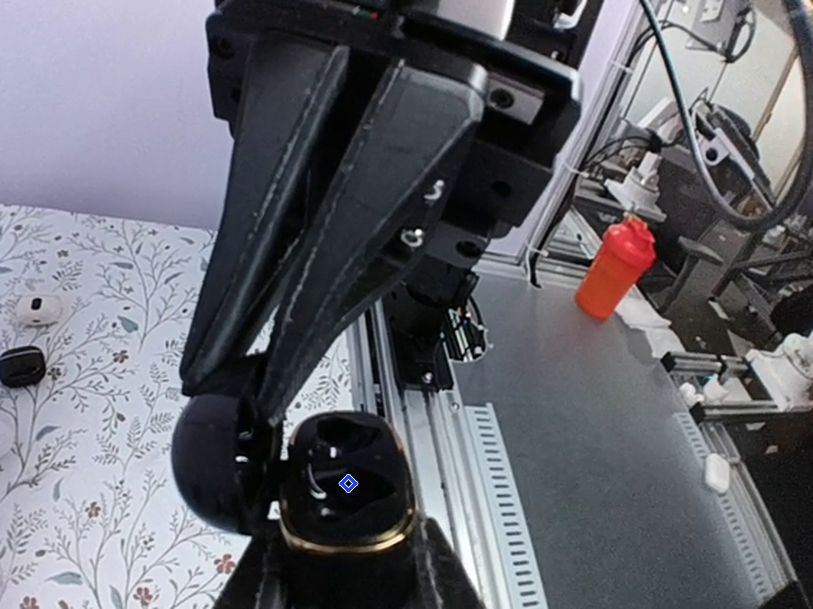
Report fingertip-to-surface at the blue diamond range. roughly 19 millimeters
